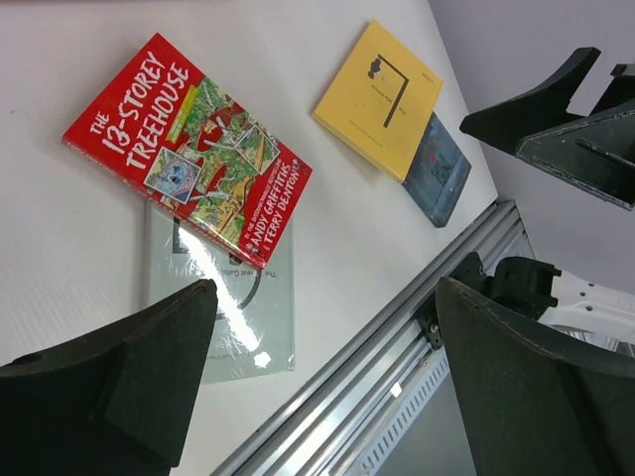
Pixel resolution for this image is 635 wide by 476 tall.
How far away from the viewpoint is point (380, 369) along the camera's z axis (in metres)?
0.513

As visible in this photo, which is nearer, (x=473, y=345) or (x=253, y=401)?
(x=473, y=345)

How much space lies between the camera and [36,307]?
291 mm

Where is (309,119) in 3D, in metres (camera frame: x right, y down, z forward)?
(-0.017, -0.150, 0.486)

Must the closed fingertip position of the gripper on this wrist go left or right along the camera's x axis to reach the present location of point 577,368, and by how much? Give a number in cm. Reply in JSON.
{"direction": "right", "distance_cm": 4.2}

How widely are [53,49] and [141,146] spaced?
0.108 metres

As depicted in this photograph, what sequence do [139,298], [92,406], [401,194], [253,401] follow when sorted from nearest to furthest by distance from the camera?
[92,406] → [139,298] → [253,401] → [401,194]

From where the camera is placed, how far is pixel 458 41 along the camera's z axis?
0.741 meters

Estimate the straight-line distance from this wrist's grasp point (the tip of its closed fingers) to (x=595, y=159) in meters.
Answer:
0.206

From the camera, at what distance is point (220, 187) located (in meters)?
0.362

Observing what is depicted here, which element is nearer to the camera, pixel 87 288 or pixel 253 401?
pixel 87 288

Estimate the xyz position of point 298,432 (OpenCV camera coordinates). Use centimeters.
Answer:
(-2.7, 21.3, 42.2)

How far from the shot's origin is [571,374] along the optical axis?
6.6 cm

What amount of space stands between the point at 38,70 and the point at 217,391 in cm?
31.7

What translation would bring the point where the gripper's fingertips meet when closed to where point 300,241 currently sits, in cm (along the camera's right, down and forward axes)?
(-2.7, -1.6, 30.6)

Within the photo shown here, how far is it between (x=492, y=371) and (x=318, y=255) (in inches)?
14.77

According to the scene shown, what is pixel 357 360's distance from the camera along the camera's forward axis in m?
0.490

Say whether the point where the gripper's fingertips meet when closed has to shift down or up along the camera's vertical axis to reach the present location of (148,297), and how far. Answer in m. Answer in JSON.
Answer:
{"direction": "down", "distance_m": 0.032}

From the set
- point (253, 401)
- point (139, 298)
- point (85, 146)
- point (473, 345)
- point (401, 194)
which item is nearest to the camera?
point (473, 345)

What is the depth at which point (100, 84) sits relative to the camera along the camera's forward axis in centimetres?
33.8

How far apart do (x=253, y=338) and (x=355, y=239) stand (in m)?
0.197

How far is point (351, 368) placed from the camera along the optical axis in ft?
1.583

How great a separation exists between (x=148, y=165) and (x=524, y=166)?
0.715 meters

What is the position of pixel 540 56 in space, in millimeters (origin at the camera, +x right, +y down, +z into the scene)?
(379, -318, 667)

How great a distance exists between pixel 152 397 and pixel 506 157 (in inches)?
32.69

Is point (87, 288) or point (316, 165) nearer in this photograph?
point (87, 288)

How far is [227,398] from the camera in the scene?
378 mm
